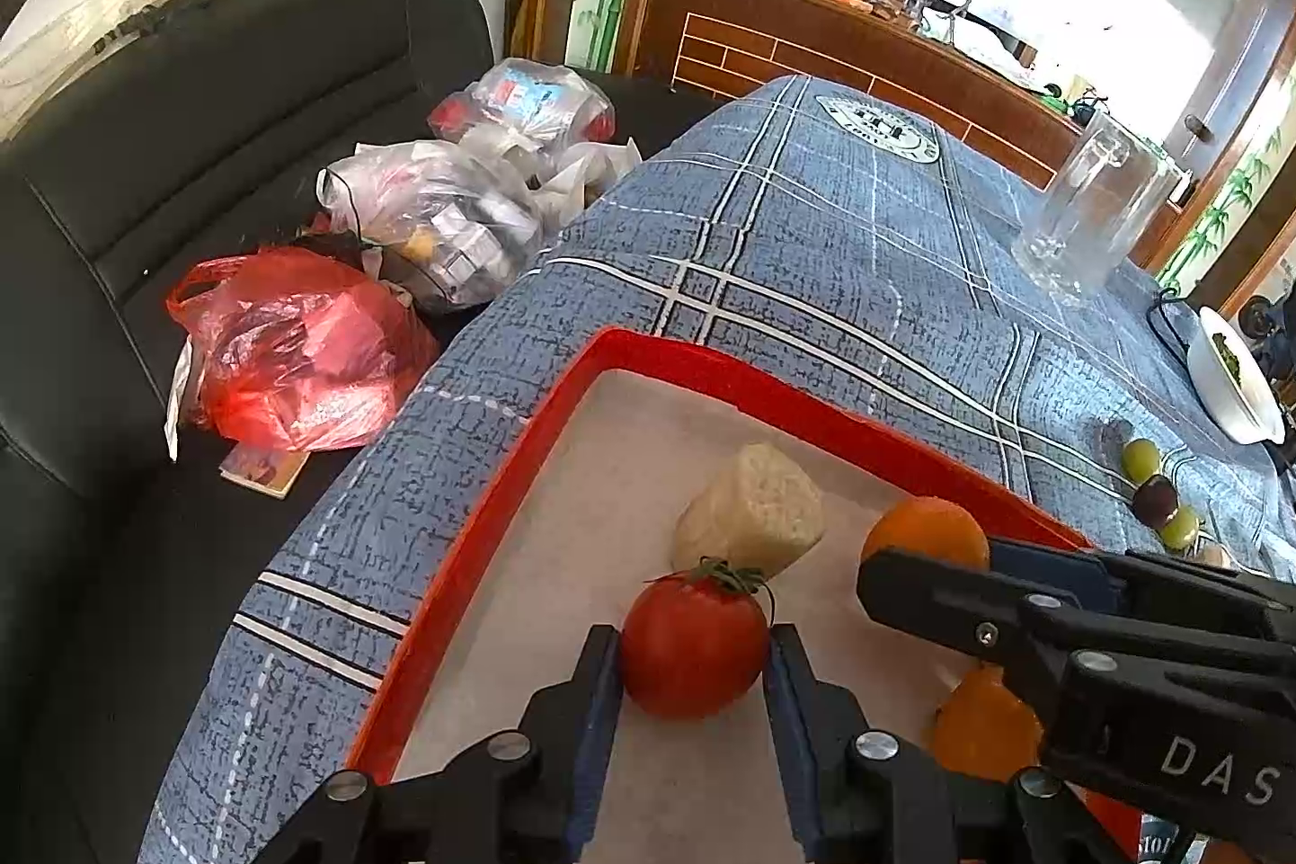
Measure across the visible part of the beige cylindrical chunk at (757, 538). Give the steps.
Real span ≈ 2.7 cm
Opposite edges: (706, 487), (788, 569)
Apparent span = √((788 − 706)² + (569 − 487)²) = 116 px
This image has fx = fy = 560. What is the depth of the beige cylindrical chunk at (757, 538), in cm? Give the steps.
Depth = focal length × real span / apparent span = 560 × 2.7 / 116 = 13.0 cm
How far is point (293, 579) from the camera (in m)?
0.118
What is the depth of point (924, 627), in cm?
10.9
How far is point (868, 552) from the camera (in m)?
0.145
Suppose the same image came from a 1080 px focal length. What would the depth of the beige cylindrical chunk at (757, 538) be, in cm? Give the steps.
Depth = focal length × real span / apparent span = 1080 × 2.7 / 116 = 25.1 cm
